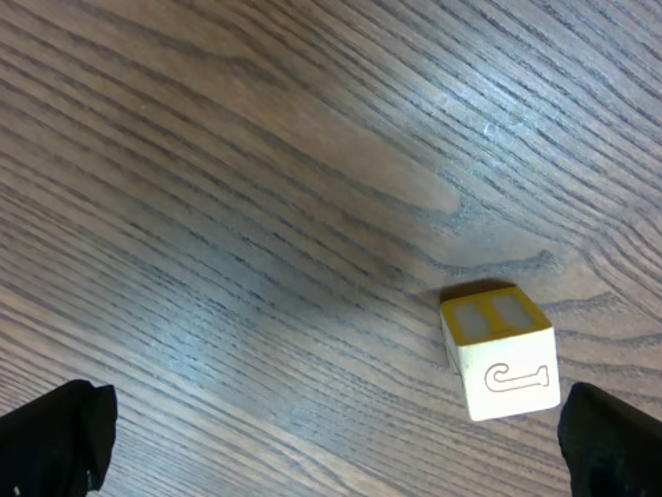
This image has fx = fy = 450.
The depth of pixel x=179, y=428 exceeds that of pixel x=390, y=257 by 3.0cm.
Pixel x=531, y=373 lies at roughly 14.2cm from the camera.
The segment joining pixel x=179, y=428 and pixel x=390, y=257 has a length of 11.9cm.
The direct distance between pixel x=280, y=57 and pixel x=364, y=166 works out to 4.4cm.
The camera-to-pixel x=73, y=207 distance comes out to 15.8cm.
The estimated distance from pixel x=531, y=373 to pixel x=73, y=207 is 16.6cm.
